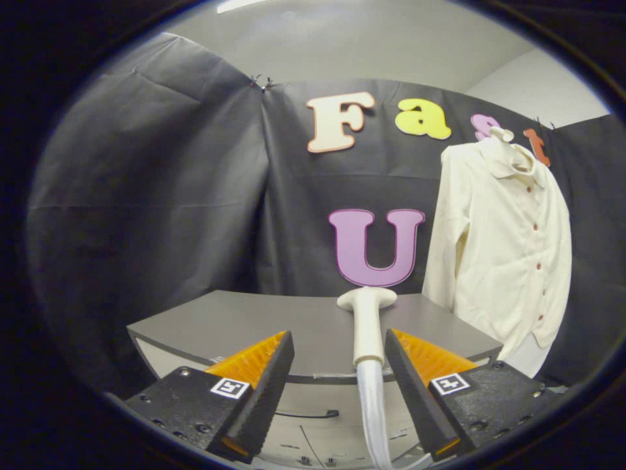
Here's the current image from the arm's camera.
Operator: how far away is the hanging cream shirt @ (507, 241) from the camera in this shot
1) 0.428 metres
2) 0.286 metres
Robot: 2) 0.286 metres
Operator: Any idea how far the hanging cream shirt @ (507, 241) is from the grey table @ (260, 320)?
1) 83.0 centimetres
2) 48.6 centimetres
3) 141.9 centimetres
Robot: 2) 48.6 centimetres
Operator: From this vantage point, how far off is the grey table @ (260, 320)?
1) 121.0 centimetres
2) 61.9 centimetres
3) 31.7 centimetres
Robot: 3) 31.7 centimetres
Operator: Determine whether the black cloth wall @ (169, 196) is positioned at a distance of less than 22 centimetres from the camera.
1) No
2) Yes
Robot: 1) No
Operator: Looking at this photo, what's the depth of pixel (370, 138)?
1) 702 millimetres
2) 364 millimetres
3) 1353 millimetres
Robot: 1) 702 millimetres
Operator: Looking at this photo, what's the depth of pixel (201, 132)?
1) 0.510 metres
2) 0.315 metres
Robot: 1) 0.510 metres
